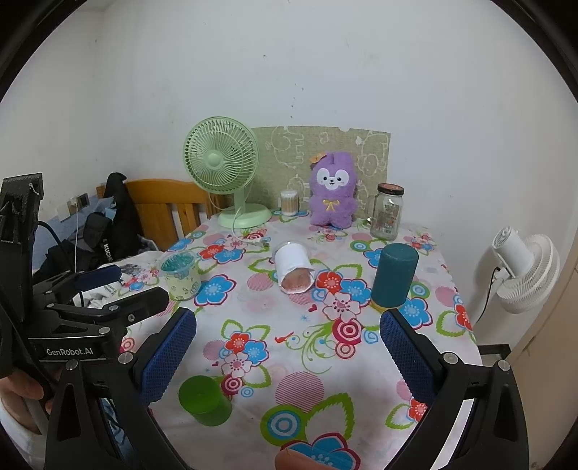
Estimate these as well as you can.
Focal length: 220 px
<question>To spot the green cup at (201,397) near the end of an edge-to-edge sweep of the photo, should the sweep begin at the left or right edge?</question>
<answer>right</answer>
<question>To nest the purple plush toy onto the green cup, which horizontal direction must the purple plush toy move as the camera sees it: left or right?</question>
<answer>left</answer>
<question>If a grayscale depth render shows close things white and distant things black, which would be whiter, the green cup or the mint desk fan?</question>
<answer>the green cup</answer>
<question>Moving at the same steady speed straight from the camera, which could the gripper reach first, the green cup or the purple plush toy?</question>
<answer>the green cup</answer>
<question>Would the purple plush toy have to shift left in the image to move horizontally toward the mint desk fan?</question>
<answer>yes</answer>
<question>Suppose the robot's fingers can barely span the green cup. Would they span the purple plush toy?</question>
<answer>no</answer>
